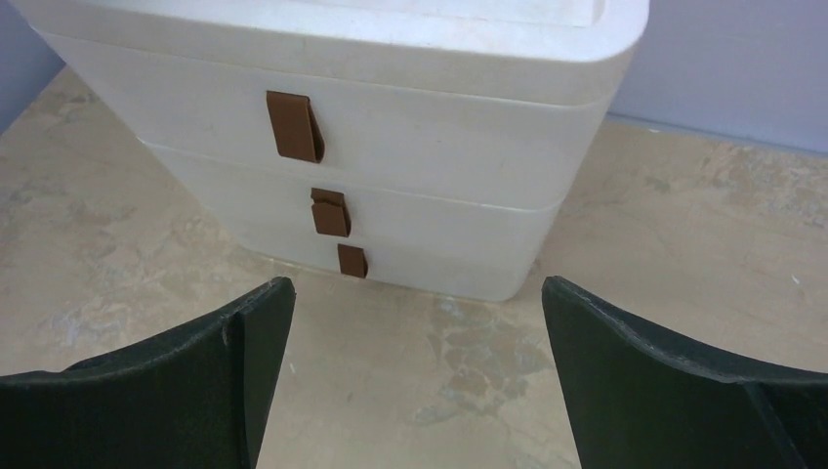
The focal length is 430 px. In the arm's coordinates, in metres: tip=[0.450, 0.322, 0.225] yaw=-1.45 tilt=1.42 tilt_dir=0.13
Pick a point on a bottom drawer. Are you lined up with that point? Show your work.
Bottom drawer: pixel (455, 248)
Spot straight below the gripper: (433, 393)
Gap right in the image: about 0.018 m
Gap up in the image: about 0.077 m
Image right, in the arm's axes = (cos(yaw), sin(yaw)) = (cos(-1.45), sin(-1.45)) = (0.121, -0.993)
Image up, in the arm's axes = (-sin(yaw), cos(yaw)) = (0.993, 0.121)
Move = gap right * image right + gap up * image up = 0.018 * (0.121, -0.993) + 0.077 * (0.993, 0.121) = (0.079, -0.009) m
Goal = tip + move = (0.450, 0.322) + (0.079, -0.009) = (0.529, 0.313) m
Length of the move = sqrt(0.079^2 + (-0.009)^2) = 0.080 m
Lined up (within 0.02 m)? 0.080 >= 0.02, so no
